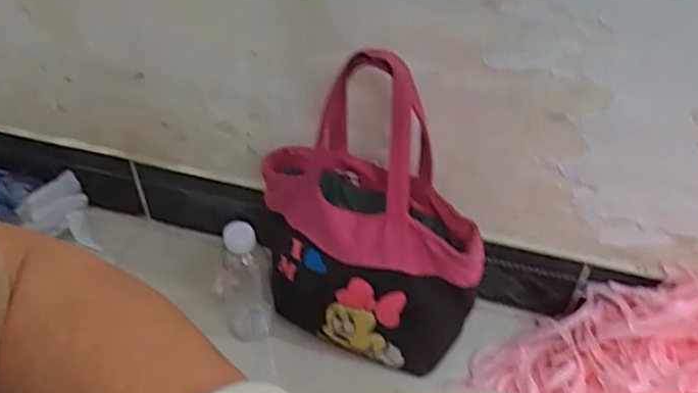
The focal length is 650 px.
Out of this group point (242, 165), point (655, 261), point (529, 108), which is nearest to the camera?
point (529, 108)

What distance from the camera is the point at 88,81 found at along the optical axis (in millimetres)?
795

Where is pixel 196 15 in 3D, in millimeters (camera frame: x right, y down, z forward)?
(-140, -166, 607)

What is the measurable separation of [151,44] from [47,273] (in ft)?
1.498

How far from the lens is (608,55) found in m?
0.595

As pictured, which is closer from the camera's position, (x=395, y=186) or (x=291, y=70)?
(x=395, y=186)

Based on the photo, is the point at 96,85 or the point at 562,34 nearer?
the point at 562,34

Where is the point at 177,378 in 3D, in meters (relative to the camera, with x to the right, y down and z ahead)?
(-0.063, 0.067, 0.238)

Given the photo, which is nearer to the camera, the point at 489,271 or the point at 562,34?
the point at 562,34

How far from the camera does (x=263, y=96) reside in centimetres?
76.1

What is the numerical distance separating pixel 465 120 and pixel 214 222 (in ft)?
1.274

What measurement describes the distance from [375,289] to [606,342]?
0.876 feet

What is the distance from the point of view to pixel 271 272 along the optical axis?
76.8cm

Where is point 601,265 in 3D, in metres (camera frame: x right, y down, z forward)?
(0.295, 0.081, 0.751)

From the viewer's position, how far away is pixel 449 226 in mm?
679

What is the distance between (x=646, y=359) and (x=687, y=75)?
290 millimetres

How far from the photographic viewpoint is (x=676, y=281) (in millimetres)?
716

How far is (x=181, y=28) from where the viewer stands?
0.635 m

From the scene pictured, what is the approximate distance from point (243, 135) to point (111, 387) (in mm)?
571

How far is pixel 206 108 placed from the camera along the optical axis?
0.761 metres

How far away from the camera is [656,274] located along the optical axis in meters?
0.727

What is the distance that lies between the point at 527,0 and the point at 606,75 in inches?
4.04

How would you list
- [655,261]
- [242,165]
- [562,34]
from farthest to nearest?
[242,165], [655,261], [562,34]
